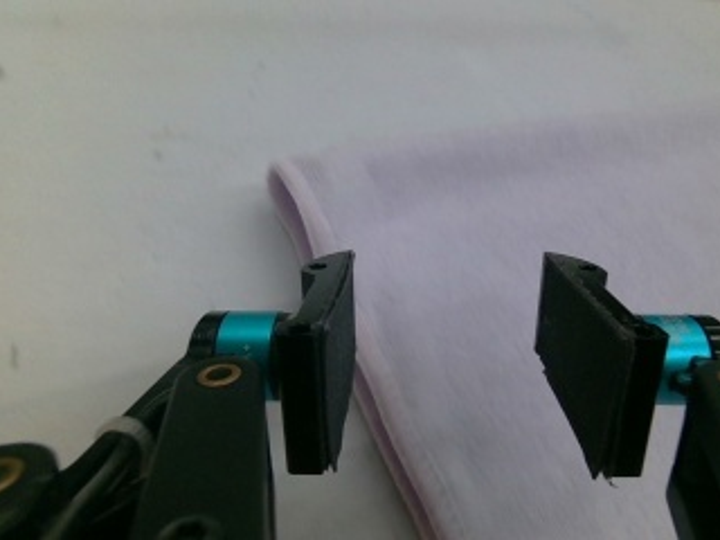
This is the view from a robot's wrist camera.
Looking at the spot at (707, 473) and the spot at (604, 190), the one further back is the spot at (604, 190).
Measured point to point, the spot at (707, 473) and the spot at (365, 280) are 0.097 m apart.
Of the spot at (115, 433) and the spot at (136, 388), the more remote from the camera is the spot at (136, 388).
